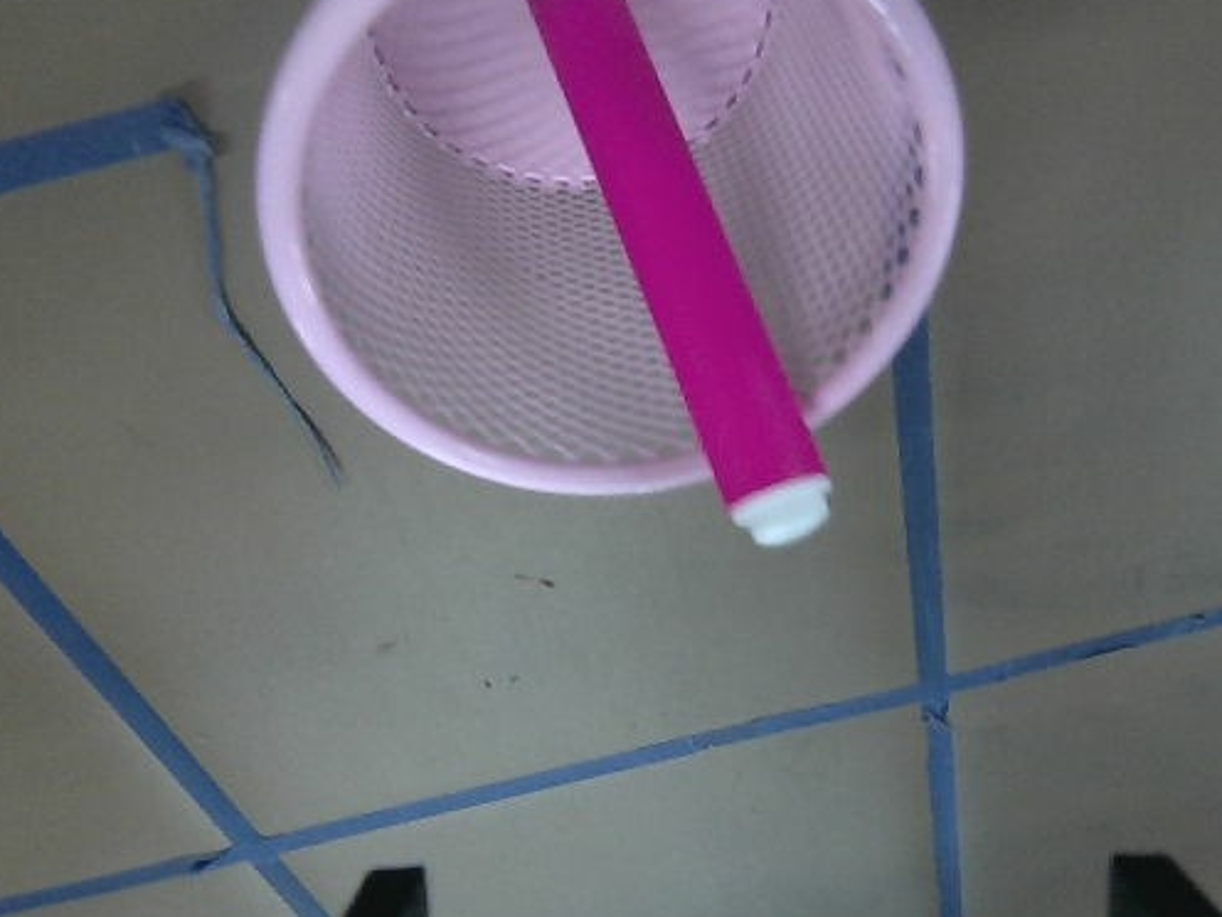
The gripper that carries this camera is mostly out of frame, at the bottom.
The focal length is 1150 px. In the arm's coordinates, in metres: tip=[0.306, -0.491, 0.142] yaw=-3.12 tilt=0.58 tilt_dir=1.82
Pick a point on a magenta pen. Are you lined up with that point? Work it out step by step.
Magenta pen: pixel (661, 230)
Spot straight below the gripper: (630, 335)
Offset right in the image ≈ -0.004 m
Offset up in the image ≈ 0.073 m
Image right, in the arm's axes = (cos(yaw), sin(yaw)) = (cos(-3.12), sin(-3.12)) = (-1.000, -0.022)
Image up, in the arm's axes = (-sin(yaw), cos(yaw)) = (0.022, -1.000)
Move = offset right × image right + offset up × image up = -0.004 × (-1.000, -0.022) + 0.073 × (0.022, -1.000) = (0.006, -0.073) m
New position = tip + move = (0.306, -0.491) + (0.006, -0.073) = (0.312, -0.564) m
Length of the move = √(0.006² + (-0.073)²) = 0.073 m
Lined up (within 0.02 m)? 0.073 ≥ 0.02, so no
